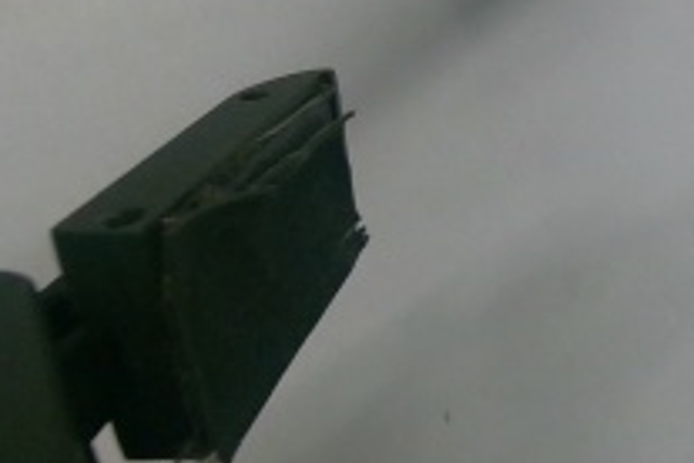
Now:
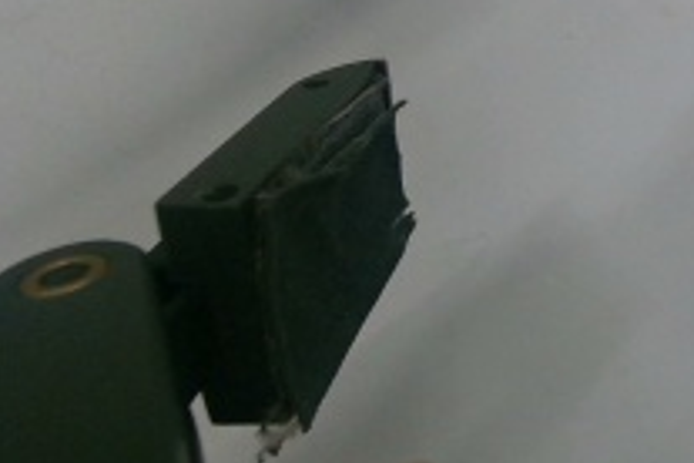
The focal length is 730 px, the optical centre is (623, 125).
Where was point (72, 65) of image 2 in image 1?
[213, 70]
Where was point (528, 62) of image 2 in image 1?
[644, 87]
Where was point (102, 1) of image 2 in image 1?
[242, 8]
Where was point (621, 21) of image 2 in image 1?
out of view
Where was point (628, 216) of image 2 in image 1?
out of view
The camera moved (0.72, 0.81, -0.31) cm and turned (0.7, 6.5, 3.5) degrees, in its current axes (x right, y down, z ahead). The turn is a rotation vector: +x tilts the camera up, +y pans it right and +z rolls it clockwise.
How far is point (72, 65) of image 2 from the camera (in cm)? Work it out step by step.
Same point in image 1: (213, 70)
Lens distortion: too large to triangulate
Estimated depth ≈ 14.3 cm
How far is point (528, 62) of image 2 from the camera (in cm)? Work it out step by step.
Same point in image 1: (644, 87)
Lens distortion: small
Corrected for the turn = (644, 87) rotated by (-0.7, -6.5, -3.5) degrees = (559, 97)
Shift in y = 97 - 62 = 35 px
Pixels from centre = 97 - 125 = -28 px
Depth = (focal length * move down - pixels from centre * move ahead) / shift = (730 * 0.81 - (-28) * (-0.31)) / 35 = (591.3 - 8.68) / 35 = 582.62 / 35 = 16.6 cm
